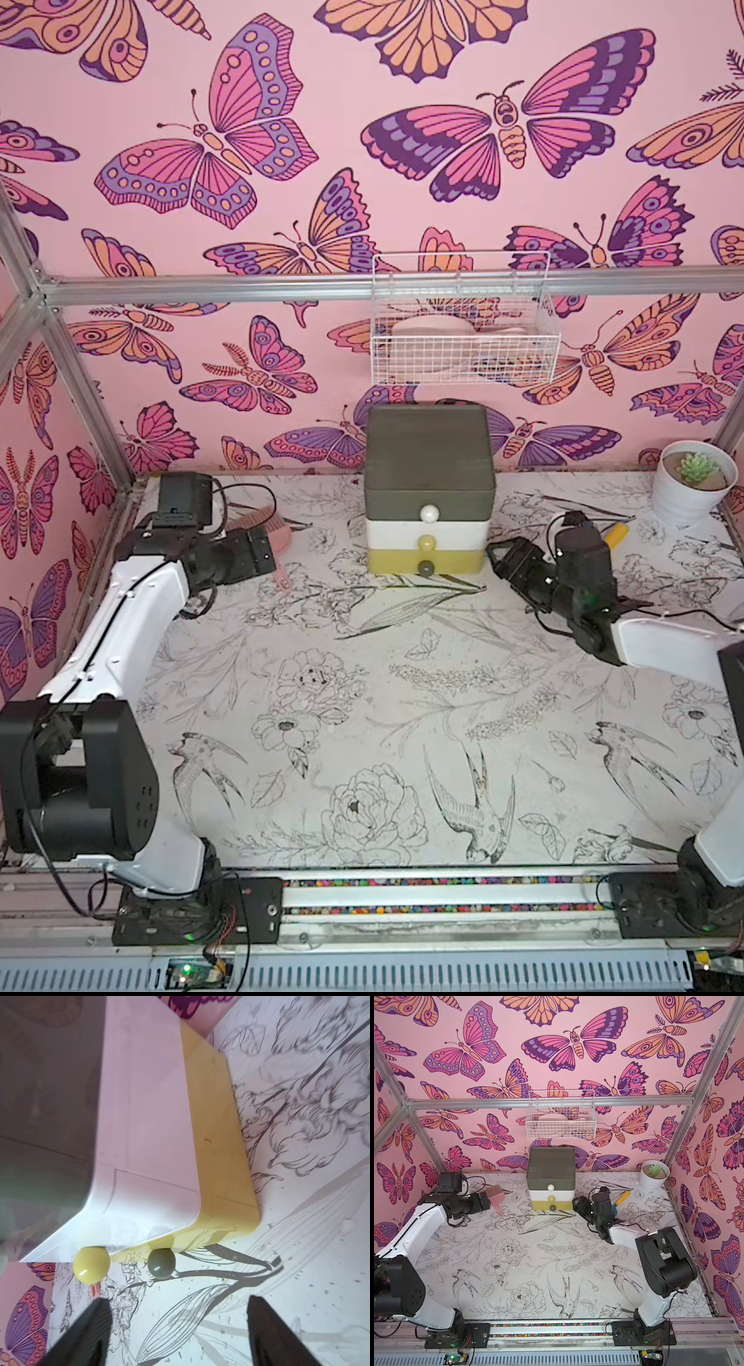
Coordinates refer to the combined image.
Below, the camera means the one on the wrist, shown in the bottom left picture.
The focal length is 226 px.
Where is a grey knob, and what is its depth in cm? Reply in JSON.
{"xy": [161, 1262], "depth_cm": 21.9}
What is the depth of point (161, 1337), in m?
0.261
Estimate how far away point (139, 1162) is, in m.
0.119
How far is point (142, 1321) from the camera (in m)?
0.294
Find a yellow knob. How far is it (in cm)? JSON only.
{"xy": [91, 1269], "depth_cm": 17.8}
